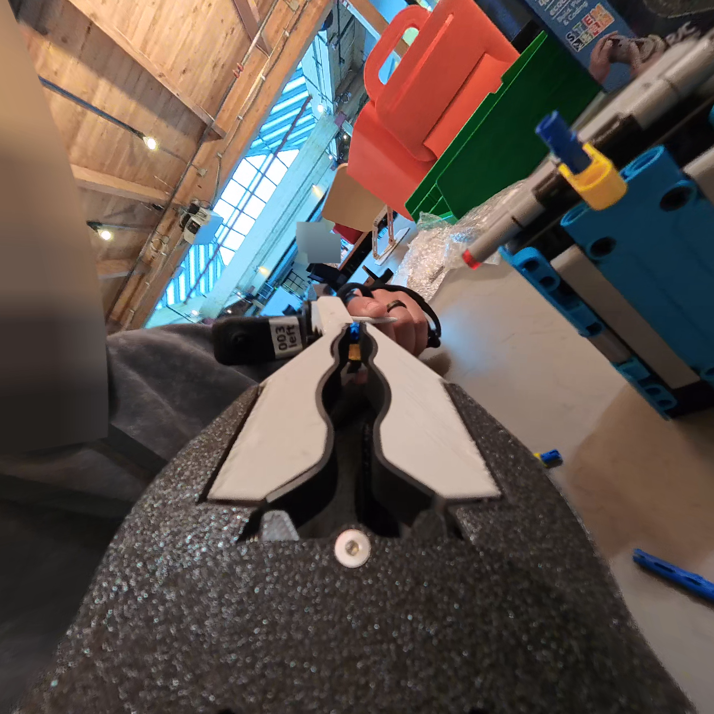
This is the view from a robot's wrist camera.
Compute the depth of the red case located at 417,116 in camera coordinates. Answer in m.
Close to 0.575 m.
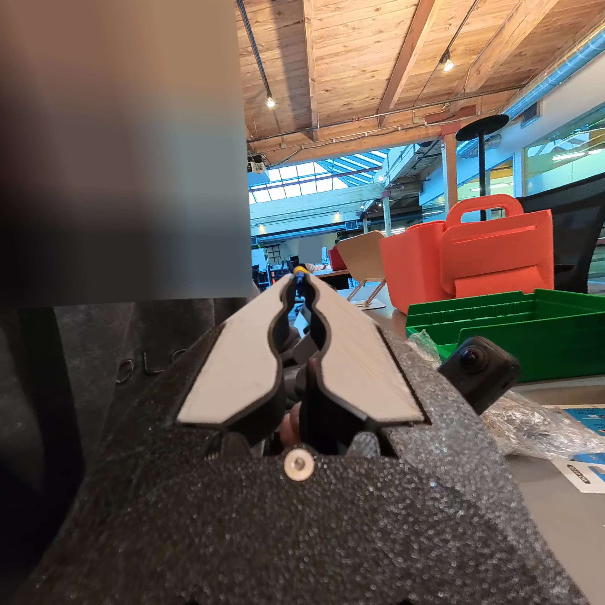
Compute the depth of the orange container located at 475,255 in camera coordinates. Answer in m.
Close to 0.563 m.
